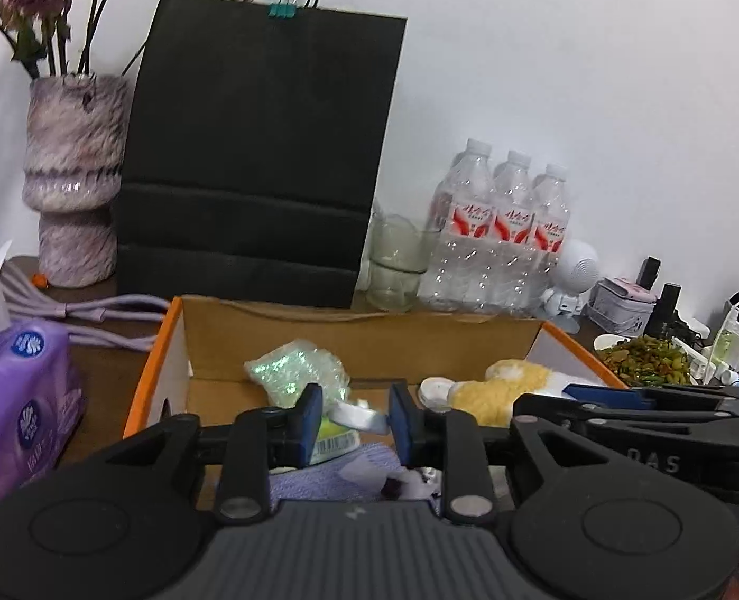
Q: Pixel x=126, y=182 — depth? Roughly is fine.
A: That's 0.32 metres.
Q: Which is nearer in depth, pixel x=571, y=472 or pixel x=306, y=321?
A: Pixel x=571, y=472 is closer to the camera.
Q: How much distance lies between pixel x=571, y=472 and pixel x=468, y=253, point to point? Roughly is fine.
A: Approximately 0.45 metres.
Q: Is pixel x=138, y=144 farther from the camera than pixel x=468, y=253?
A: no
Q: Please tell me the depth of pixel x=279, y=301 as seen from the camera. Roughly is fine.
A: The depth is 0.41 metres.
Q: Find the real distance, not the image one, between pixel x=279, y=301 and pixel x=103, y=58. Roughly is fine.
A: approx 0.40 metres
